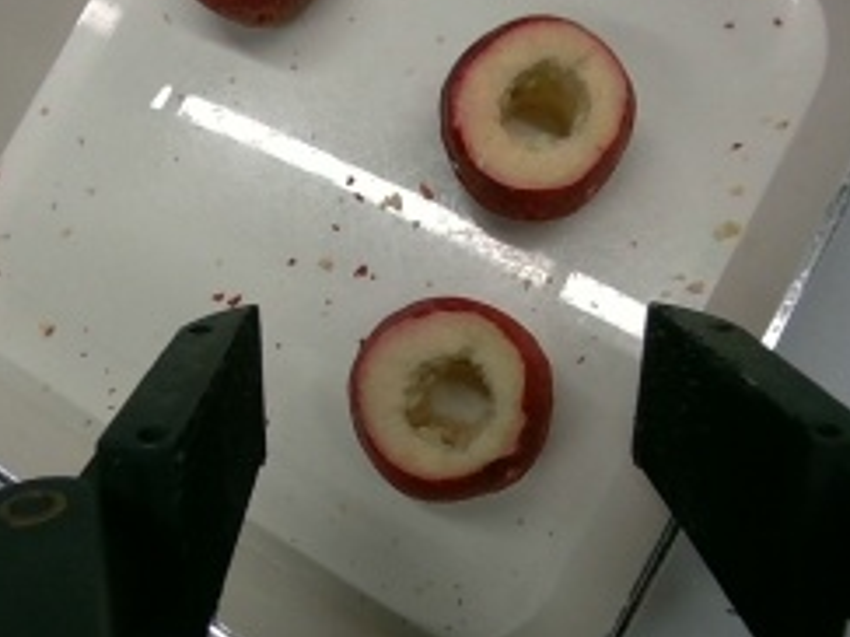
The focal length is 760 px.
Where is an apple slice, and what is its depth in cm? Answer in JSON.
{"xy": [452, 372], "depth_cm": 11.4}
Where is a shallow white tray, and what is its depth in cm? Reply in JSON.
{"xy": [155, 162], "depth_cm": 14.7}
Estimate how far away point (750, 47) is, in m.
0.13
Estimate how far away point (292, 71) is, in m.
0.14
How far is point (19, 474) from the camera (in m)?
0.13
